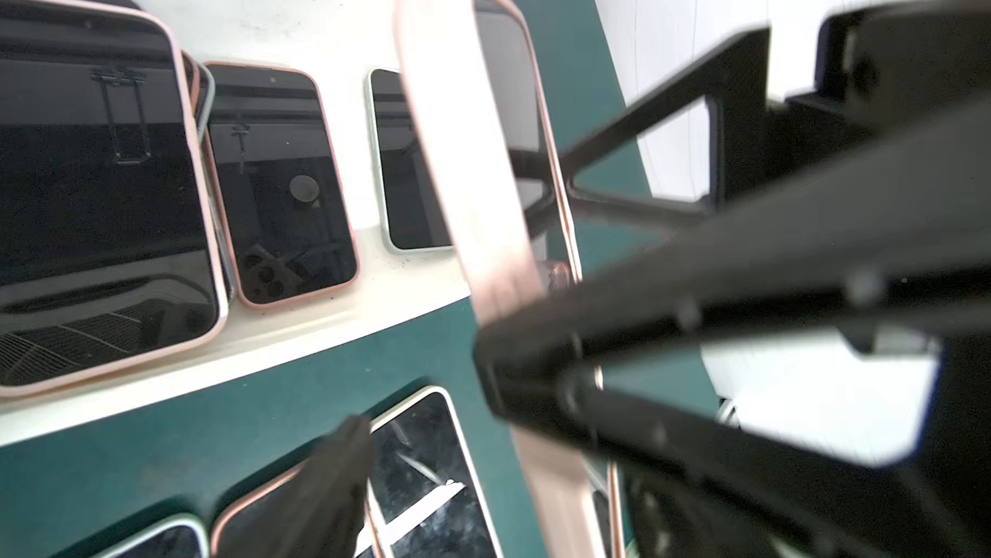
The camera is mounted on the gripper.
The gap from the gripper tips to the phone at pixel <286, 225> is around 202 mm.
